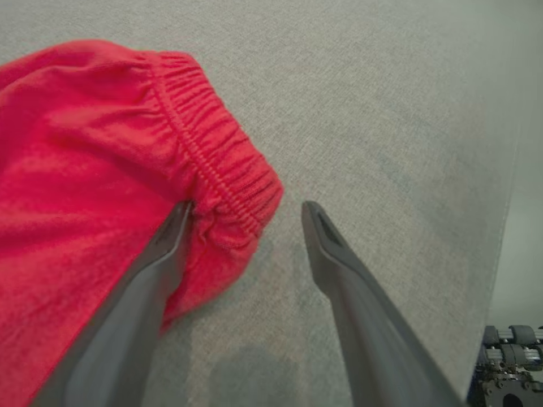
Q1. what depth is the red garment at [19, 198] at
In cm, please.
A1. about 10.0 cm

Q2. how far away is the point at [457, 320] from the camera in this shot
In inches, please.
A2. about 5.3 in

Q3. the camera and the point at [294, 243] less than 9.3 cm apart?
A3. no

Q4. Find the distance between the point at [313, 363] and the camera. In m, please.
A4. about 0.112 m

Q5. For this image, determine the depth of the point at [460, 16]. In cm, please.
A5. about 28.0 cm

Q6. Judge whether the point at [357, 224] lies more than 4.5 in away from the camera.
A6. yes

